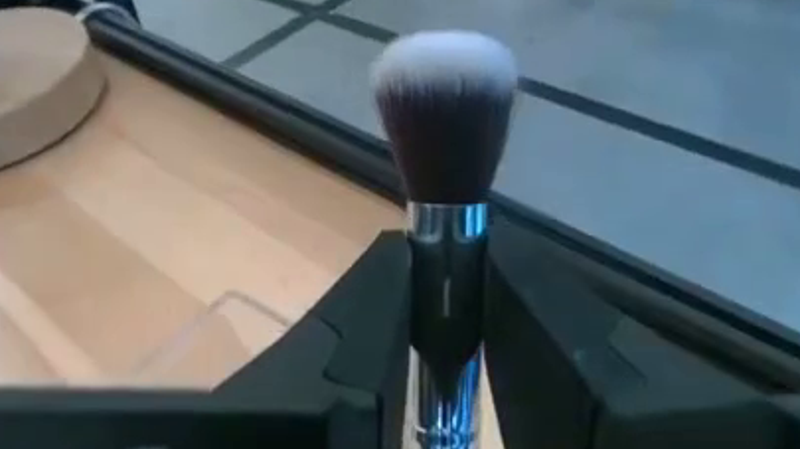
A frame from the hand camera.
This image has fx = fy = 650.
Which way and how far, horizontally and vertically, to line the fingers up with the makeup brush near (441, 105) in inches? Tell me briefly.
The offset is 0.1 inches to the left and 1.2 inches up.

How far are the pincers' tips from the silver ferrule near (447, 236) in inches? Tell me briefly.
0.7 inches from the fingertips.

